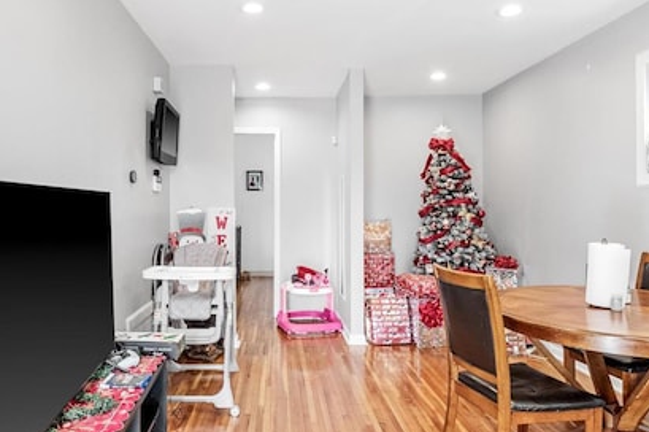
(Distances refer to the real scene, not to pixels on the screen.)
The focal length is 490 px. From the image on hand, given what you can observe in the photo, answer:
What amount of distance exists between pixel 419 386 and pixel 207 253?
1.84 m

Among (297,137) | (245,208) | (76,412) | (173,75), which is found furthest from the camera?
(245,208)

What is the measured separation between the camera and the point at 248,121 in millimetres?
5726

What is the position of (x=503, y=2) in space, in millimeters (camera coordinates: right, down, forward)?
(1130, -1371, 3304)

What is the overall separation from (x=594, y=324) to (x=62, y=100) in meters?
2.54

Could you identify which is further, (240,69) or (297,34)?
(240,69)

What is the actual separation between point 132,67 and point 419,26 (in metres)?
2.08

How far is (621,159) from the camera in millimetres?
3696

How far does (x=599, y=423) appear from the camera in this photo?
2.30 meters

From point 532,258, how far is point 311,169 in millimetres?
2528

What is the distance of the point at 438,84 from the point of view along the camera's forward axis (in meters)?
5.39

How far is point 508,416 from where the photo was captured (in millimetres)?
2197

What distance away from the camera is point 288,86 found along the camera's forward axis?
5.23m

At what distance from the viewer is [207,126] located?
4378mm

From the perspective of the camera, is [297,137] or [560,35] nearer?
[560,35]

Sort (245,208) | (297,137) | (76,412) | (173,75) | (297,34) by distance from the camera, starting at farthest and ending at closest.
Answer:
(245,208) → (297,137) → (173,75) → (297,34) → (76,412)

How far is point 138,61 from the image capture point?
11.1ft

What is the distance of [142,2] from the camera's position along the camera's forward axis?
2992mm

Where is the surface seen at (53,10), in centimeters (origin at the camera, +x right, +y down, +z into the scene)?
(-120, -91, 202)

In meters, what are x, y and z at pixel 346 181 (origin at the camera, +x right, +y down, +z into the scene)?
(0.20, -0.34, 4.91)

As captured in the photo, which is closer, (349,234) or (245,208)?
(349,234)

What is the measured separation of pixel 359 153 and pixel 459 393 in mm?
2636

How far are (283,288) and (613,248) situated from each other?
352 centimetres
